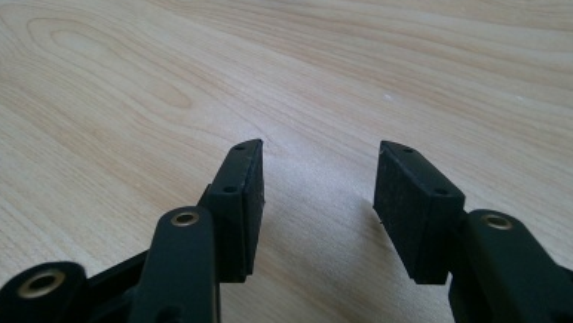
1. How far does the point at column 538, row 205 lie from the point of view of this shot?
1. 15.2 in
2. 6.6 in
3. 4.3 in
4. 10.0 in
3
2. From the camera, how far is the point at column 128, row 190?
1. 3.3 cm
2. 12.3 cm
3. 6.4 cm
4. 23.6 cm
2
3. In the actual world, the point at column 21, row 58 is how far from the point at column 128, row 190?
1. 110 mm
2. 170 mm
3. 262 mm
1
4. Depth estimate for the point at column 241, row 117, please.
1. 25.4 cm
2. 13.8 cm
2
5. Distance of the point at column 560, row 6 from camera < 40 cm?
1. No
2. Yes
2
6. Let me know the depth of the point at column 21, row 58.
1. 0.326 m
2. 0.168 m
2
